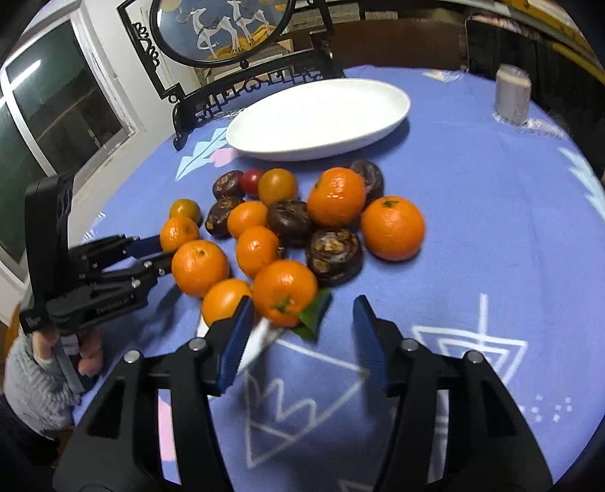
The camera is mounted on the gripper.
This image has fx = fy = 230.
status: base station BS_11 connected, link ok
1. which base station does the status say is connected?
the connected base station is BS_11.
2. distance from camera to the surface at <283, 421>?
The photo places the surface at <283, 421> at a depth of 10.7 centimeters.
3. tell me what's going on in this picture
a pile of oranges, small tomatoes and dark brown mushroom-like things sits on a blue patterned tablecloth near a white oval plate, with black gripper fingers in front and a hand holding another gripper on the left.
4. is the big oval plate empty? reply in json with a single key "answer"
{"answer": "yes"}
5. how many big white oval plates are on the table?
just one
